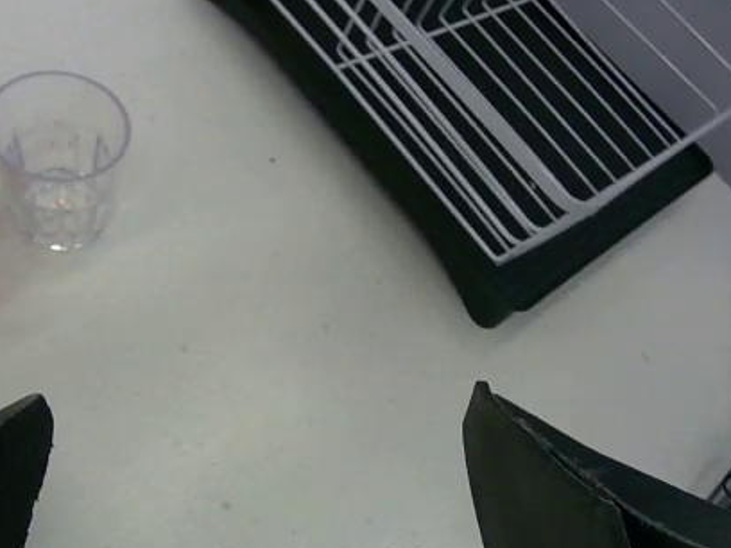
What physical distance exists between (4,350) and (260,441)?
0.554ft

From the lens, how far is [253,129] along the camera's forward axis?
1.841ft

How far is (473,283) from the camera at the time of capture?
525 mm

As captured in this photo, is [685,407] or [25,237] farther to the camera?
[685,407]

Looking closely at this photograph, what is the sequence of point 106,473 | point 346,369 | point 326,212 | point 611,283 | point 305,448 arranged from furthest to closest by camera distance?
point 611,283
point 326,212
point 346,369
point 305,448
point 106,473

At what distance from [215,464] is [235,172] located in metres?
0.227

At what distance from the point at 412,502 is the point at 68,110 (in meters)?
0.334

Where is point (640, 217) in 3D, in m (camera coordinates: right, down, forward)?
(0.225, -0.046, 0.603)

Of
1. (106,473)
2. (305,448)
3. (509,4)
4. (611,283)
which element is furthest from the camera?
(509,4)

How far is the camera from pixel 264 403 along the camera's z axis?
449 mm

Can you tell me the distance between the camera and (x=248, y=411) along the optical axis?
44.3cm

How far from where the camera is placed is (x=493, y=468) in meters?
0.136

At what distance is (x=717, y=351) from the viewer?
2.034 feet

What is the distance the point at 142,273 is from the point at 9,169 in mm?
117

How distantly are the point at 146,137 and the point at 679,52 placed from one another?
1.833 ft

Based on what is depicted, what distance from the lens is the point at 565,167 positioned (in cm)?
59.7

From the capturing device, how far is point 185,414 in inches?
16.81

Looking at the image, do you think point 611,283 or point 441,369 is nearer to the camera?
point 441,369

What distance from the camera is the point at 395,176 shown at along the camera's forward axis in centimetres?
54.1

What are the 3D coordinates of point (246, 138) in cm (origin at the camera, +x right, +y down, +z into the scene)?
(-9.5, -10.7, 55.5)

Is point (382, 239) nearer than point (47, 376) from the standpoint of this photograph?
No

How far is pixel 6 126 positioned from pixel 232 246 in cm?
16.8

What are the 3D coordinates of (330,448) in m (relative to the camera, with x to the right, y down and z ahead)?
(-0.023, 0.114, 0.450)
